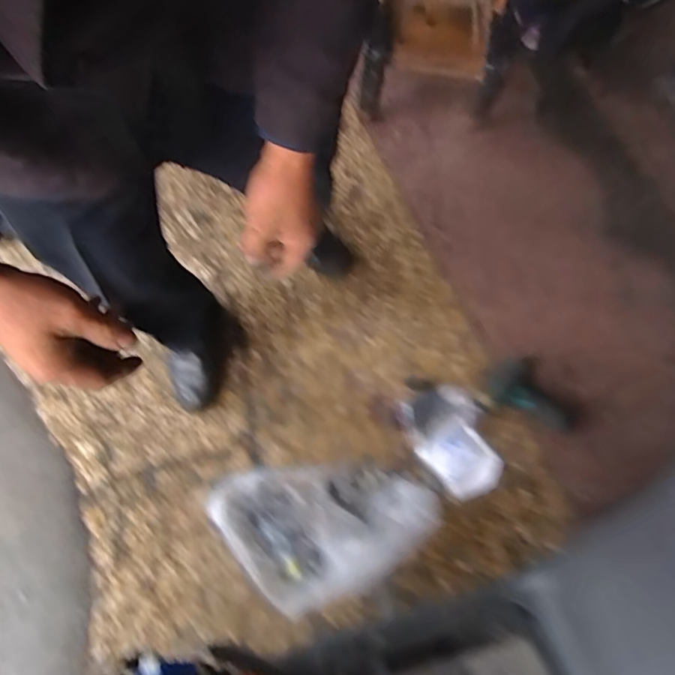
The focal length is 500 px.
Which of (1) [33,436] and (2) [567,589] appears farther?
(1) [33,436]

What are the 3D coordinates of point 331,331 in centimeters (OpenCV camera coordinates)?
(-1.6, -1.6, 121.9)

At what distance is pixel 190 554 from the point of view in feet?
3.47

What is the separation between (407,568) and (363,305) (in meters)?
0.60

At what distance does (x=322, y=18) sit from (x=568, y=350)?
103.1 cm

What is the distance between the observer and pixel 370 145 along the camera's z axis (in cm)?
136.3

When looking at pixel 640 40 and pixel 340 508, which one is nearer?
pixel 340 508

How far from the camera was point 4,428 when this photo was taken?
45.35 inches

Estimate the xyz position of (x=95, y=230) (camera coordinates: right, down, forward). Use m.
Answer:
(-0.306, -0.135, 0.632)

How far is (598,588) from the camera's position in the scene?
0.73 metres

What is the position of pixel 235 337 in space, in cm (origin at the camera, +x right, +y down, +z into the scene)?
(-24.5, -0.1, 119.4)

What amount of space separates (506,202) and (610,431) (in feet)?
2.17

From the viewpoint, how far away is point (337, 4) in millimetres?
346

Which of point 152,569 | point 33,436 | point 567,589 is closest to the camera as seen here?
point 567,589

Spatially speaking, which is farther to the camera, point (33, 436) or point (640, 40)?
point (640, 40)

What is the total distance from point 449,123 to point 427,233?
1.150 feet

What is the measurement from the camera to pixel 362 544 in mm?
1004

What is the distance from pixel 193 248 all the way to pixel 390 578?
2.936ft

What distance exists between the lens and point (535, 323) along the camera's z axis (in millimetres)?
1210

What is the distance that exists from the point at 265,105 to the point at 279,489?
2.841 ft

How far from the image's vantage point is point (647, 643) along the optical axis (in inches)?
26.15

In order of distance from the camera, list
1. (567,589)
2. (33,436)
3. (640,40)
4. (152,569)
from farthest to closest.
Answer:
(640,40)
(33,436)
(152,569)
(567,589)

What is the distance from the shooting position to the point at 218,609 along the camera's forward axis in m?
1.02
